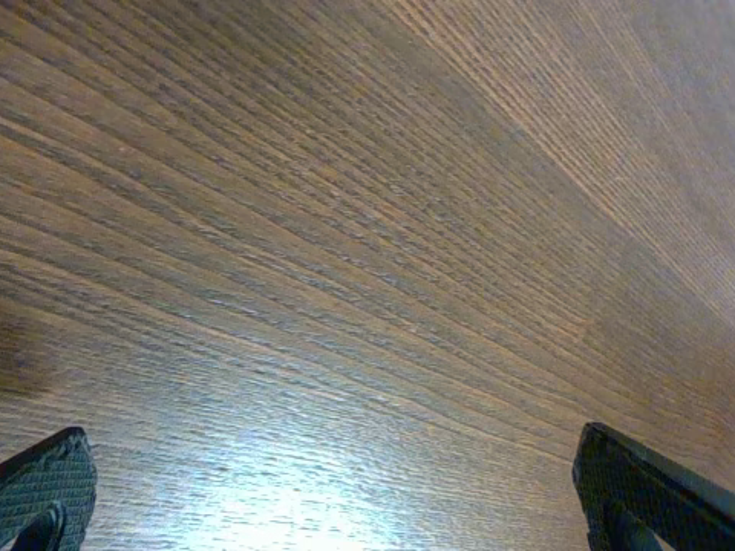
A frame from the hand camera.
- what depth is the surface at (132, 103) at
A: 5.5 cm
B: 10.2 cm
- B
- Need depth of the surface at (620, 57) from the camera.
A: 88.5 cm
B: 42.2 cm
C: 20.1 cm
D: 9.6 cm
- C
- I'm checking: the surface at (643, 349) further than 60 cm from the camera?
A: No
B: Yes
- A
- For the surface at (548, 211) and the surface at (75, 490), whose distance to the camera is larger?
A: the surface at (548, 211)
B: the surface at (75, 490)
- A
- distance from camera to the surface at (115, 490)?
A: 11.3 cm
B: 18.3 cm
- A
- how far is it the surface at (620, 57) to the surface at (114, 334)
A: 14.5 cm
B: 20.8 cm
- B
